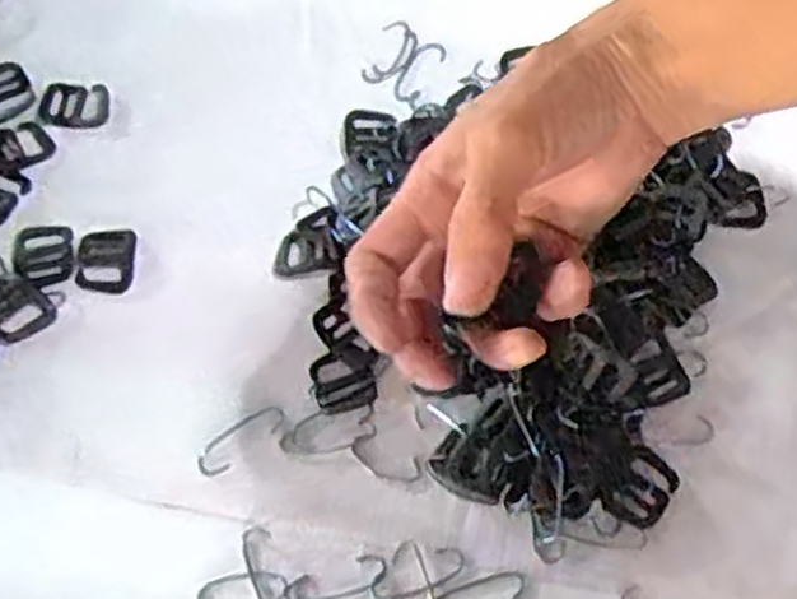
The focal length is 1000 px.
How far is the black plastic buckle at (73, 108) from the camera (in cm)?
50.0
